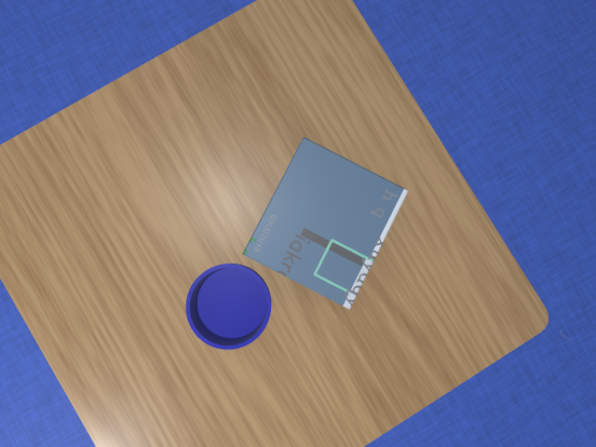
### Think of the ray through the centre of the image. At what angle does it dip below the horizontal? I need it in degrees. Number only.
86

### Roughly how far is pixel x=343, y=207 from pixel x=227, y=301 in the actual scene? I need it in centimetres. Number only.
10

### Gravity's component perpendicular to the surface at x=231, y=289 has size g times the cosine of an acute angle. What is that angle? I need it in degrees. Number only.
0

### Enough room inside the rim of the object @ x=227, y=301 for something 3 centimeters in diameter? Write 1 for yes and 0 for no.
1

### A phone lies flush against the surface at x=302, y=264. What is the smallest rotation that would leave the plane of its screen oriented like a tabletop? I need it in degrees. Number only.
0

